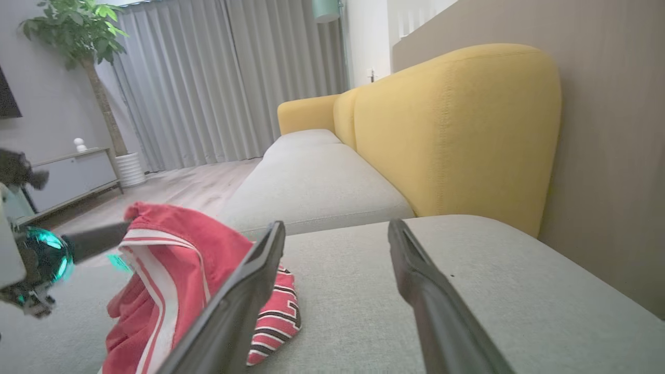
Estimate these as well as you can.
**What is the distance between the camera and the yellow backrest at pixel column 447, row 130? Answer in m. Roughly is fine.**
0.56 m

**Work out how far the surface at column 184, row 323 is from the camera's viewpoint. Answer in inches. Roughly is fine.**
8 in

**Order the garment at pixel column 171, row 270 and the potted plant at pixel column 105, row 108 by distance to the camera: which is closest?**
the garment

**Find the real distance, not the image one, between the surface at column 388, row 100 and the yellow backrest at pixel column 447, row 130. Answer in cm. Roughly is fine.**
37 cm

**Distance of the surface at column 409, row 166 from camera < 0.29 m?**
no

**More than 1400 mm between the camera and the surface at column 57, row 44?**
yes

